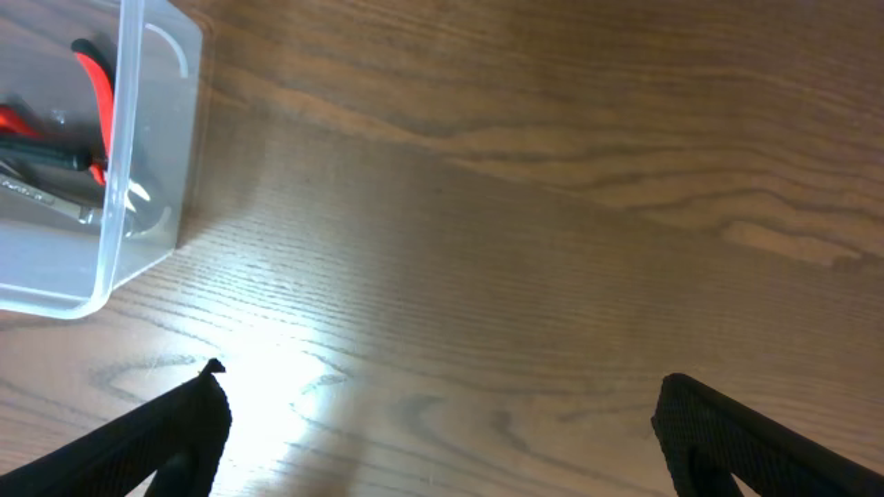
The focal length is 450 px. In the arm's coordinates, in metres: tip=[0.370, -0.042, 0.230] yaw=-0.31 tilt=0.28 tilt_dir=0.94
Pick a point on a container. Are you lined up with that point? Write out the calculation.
Container: at (69, 260)
Spot straight below the gripper: (410, 240)
Offset right in the picture: about -0.245 m
Offset up in the picture: about -0.012 m
Picture right, in the arm's axes = (cos(yaw), sin(yaw)) = (cos(-0.31), sin(-0.31)) = (0.952, -0.305)
Picture up, in the arm's axes = (-sin(yaw), cos(yaw)) = (0.305, 0.952)
Move = offset right * picture right + offset up * picture up = -0.245 * (0.952, -0.305) + (-0.012) * (0.305, 0.952) = (-0.237, 0.063) m
Goal = tip + move = (0.370, -0.042) + (-0.237, 0.063) = (0.133, 0.021) m
Length of the move = sqrt((-0.237)^2 + 0.063^2) = 0.245 m
Lined up (within 0.02 m)? 0.245 >= 0.02, so no
